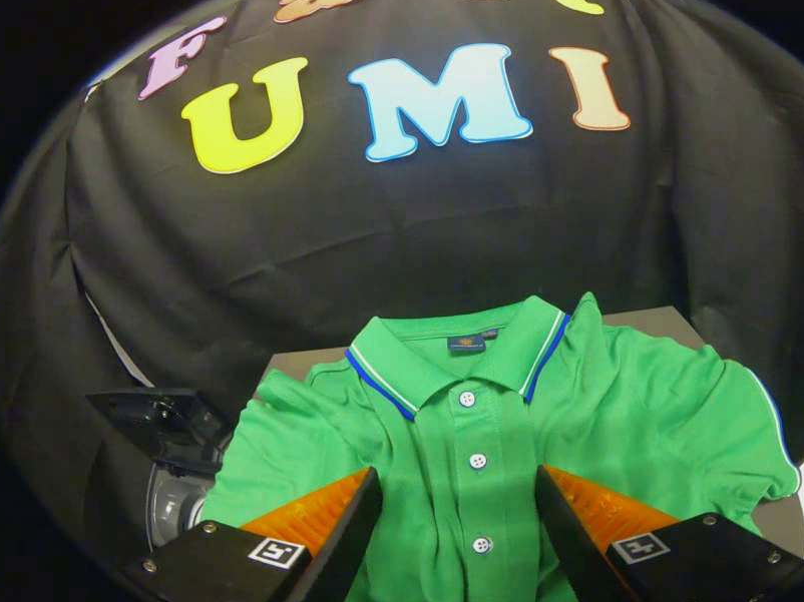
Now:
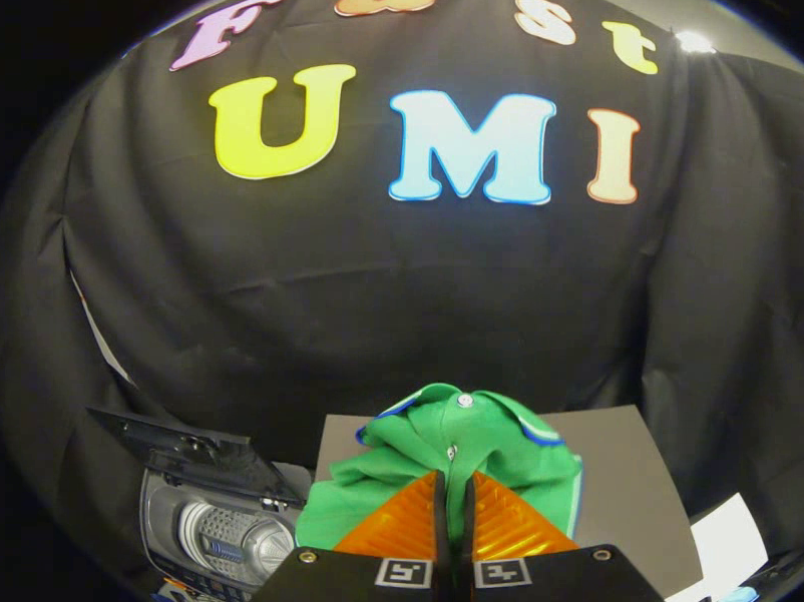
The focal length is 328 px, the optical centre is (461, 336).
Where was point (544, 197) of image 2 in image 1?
[527, 130]
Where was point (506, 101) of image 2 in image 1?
[459, 53]
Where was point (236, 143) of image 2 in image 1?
[213, 145]
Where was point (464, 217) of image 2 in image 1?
[448, 165]
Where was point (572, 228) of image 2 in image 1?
[568, 160]
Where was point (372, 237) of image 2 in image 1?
[360, 203]
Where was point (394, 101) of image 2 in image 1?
[351, 76]
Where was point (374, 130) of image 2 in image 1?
[339, 105]
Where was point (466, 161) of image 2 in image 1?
[435, 112]
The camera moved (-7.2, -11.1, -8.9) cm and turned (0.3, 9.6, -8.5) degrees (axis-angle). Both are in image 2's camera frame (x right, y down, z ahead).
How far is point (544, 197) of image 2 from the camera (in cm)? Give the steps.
Match in image 1: (527, 130)
Lens distortion: too large to triangulate
Depth ≈ 66.9 cm
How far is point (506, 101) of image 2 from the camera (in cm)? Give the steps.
Match in image 1: (459, 53)
Lens distortion: too large to triangulate
Depth ≈ 51.5 cm
